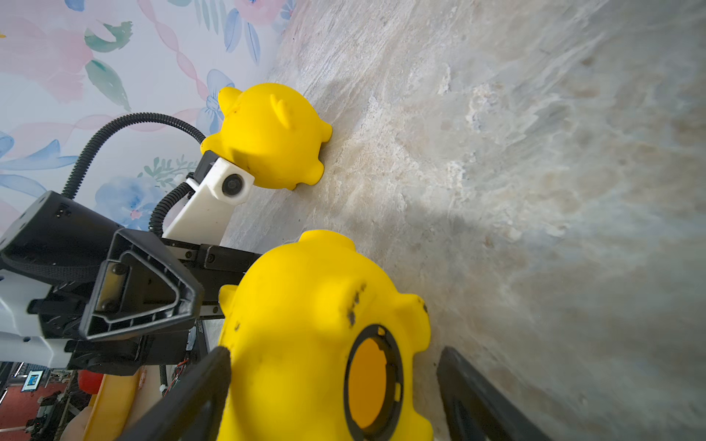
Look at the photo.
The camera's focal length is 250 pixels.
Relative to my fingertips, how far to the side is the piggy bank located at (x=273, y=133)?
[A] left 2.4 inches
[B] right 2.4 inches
[A] left 2.4 inches
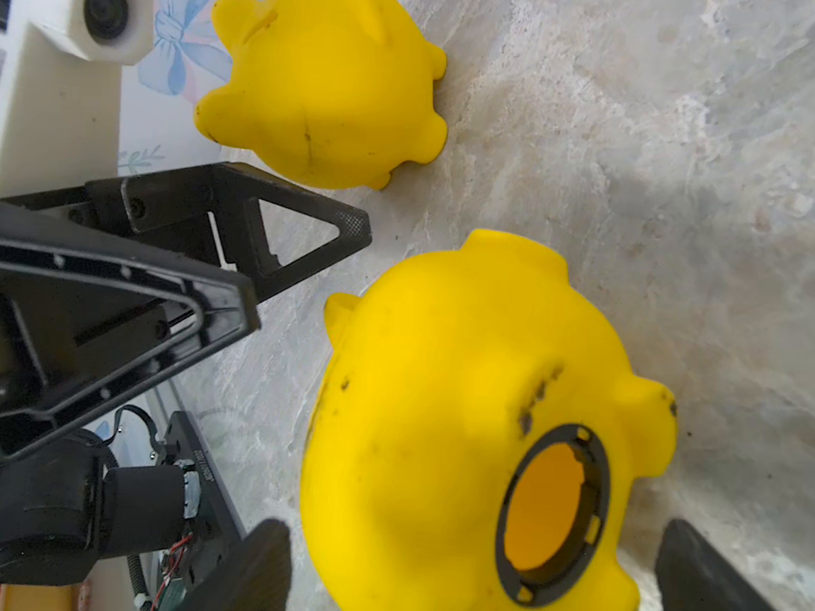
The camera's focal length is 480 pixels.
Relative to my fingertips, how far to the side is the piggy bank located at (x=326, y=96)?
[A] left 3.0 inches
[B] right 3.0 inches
[A] left 3.0 inches
